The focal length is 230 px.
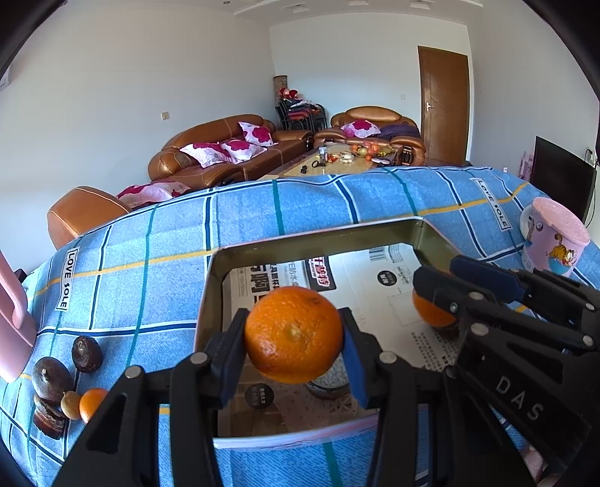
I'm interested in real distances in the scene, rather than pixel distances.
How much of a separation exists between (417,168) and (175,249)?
32.8cm

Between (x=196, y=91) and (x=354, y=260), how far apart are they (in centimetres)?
309.1

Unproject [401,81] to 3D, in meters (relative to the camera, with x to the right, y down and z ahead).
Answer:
(1.791, -2.913, 2.666)

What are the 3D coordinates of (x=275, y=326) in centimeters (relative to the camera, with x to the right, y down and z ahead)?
(-0.7, 2.8, 9.0)

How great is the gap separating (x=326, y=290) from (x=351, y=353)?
0.374ft

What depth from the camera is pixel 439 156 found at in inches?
125.50

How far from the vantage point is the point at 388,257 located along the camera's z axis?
0.217 meters

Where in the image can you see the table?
(263,209)

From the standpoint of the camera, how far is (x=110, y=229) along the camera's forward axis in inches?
9.40

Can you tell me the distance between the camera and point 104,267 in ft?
0.703

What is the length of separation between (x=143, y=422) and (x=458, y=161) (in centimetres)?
461.4

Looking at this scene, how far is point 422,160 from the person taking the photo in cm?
248.4

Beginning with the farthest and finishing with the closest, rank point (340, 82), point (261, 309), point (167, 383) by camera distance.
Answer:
point (340, 82) → point (261, 309) → point (167, 383)

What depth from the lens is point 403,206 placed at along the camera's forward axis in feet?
0.795

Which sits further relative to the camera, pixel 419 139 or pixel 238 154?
pixel 419 139

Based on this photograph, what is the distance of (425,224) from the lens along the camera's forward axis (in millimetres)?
193

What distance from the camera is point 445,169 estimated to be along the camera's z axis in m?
0.270

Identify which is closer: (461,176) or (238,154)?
(461,176)
